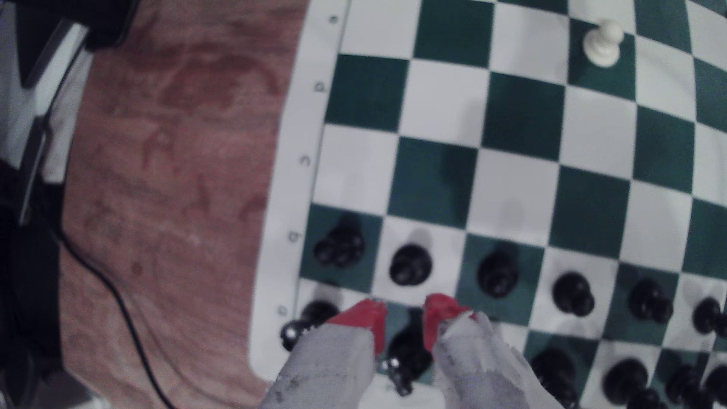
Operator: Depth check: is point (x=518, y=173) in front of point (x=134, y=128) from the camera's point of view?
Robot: yes
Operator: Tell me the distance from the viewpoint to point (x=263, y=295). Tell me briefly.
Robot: That's 22.7 cm.
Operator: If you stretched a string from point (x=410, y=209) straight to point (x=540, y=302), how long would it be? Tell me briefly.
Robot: Around 7.3 cm.
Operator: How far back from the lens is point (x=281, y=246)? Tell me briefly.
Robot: Estimated at 22.4 cm.
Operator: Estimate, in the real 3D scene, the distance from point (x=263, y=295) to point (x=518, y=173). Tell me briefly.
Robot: Just about 13.6 cm.
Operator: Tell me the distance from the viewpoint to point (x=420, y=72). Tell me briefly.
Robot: That's 20.9 cm.
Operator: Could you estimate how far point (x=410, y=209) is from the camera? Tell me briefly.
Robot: Looks like 21.0 cm.
